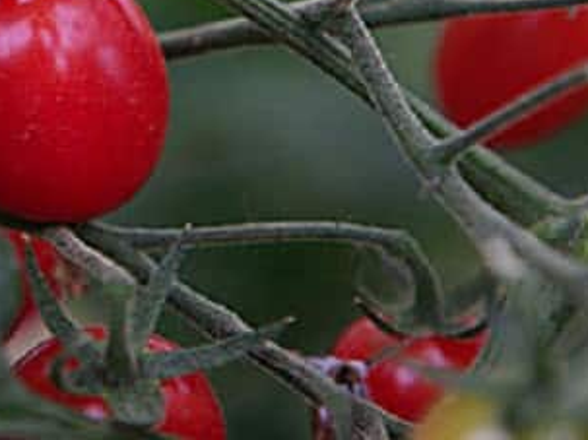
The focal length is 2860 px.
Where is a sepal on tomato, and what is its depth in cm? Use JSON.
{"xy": [130, 344], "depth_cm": 29.1}
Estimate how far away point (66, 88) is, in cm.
31.5
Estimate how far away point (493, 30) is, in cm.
37.9
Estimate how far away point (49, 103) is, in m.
0.315
